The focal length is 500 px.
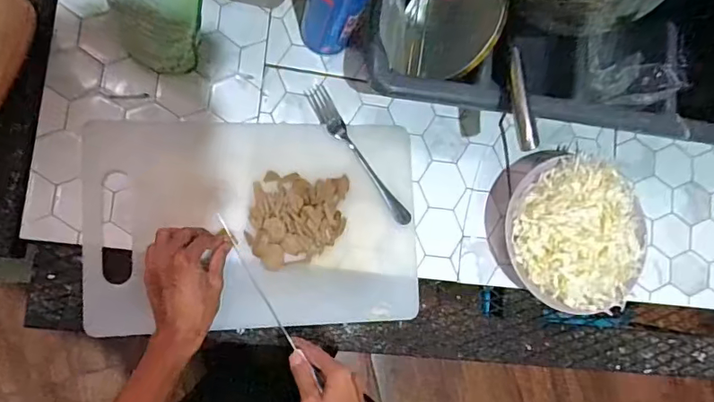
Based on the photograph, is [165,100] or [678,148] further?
[678,148]

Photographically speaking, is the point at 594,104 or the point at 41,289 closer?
the point at 41,289

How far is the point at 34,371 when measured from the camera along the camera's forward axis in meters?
1.189

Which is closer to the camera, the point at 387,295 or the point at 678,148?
the point at 387,295

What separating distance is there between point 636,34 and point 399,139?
0.983 ft

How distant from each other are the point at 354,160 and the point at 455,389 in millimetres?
996

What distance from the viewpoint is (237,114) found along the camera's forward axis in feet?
2.068

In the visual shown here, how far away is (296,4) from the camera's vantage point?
65.7 centimetres

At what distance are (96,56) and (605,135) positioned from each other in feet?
2.230

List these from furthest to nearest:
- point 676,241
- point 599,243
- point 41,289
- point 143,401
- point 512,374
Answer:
1. point 512,374
2. point 676,241
3. point 599,243
4. point 41,289
5. point 143,401

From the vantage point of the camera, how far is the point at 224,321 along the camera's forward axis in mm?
592

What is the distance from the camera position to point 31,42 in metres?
0.556

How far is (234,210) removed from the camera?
60.3 cm

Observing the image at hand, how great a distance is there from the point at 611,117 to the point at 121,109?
591mm

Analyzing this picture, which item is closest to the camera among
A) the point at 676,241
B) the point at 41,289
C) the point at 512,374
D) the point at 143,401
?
the point at 143,401

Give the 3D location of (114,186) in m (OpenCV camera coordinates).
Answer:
(-0.287, -0.017, 0.575)

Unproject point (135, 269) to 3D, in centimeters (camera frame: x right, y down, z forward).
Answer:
(-26.1, 8.1, 57.0)

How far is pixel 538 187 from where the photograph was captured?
65.6 centimetres

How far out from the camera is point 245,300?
1.961 feet

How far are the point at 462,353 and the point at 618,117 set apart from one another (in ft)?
1.152

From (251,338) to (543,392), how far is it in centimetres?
114.0

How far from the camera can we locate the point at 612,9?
1.786ft

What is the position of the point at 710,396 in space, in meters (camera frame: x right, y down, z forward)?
(1.019, 0.568, 1.505)
